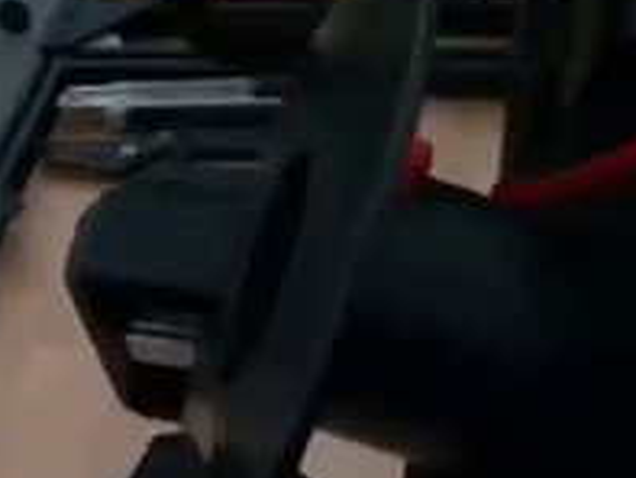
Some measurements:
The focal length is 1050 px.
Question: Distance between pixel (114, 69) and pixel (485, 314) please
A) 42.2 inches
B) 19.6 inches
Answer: B

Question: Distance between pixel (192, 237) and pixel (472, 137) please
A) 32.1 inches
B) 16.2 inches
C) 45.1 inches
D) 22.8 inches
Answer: B

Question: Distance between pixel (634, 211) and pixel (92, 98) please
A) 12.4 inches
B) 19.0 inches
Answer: B

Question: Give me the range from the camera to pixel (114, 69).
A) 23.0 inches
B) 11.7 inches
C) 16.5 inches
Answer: A

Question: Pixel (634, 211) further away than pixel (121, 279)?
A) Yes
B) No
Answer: B

